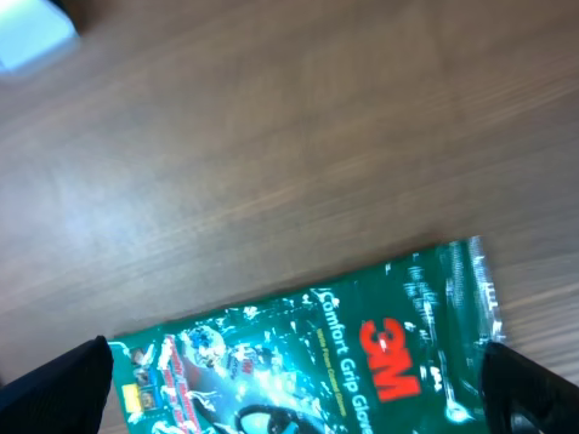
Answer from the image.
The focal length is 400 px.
1. Of point [33, 247] and point [385, 79], which lies nearer to the camera? Reply in plain English.
I'd say point [385, 79].
2. From the camera's point of view, is point [463, 415] or point [24, 256] farther away? Reply in plain English.
Point [24, 256], by depth.
3. Camera-to-point [102, 96] range? Reply in plain English.
About 0.326 meters.
